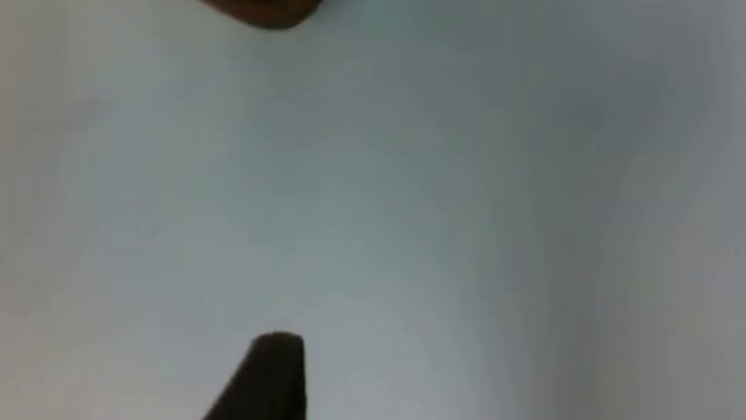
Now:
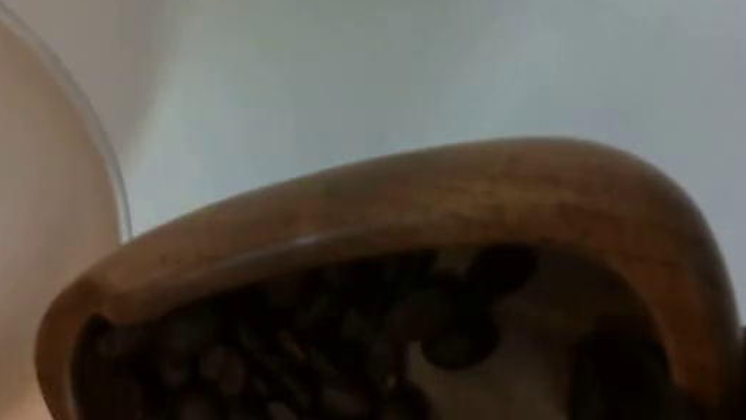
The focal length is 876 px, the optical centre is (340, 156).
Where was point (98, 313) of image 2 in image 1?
on the gripper
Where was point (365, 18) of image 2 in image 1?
out of view
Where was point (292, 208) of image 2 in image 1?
moved
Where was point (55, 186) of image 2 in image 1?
out of view
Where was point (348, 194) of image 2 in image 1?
moved
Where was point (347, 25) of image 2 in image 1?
out of view
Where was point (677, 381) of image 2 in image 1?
on the gripper
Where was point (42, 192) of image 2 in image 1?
out of view
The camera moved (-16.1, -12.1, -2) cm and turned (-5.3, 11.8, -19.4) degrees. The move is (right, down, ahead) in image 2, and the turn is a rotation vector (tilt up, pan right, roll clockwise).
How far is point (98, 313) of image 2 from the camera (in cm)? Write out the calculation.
Match in image 1: it moves with the camera, so can't triangulate
Estimated depth ≈ 10.9 cm
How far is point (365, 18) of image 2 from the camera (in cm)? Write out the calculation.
Match in image 1: out of view, so can't triangulate
Estimated depth ≈ 31.2 cm
